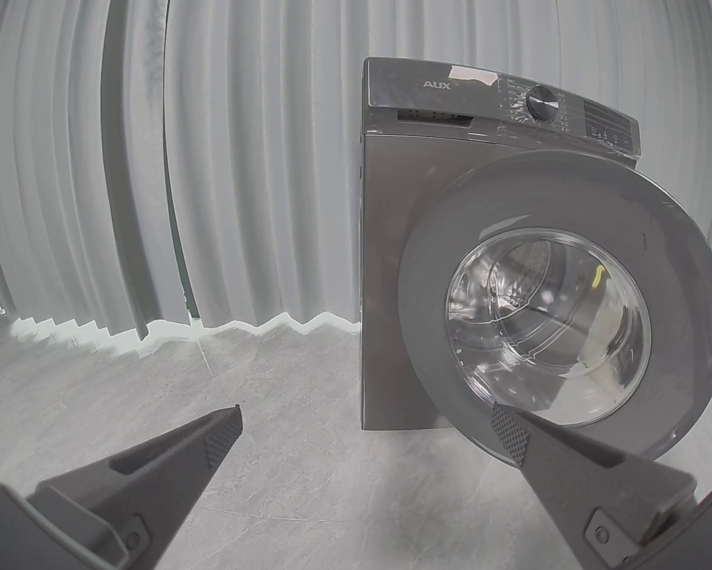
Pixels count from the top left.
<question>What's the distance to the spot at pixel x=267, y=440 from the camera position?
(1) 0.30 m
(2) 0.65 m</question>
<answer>2</answer>
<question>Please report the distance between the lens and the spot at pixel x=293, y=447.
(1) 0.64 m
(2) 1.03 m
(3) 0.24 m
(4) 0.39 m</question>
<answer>1</answer>
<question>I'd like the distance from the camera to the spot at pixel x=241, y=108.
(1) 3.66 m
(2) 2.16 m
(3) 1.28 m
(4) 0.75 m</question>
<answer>4</answer>
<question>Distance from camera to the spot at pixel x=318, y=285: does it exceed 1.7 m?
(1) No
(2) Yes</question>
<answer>1</answer>
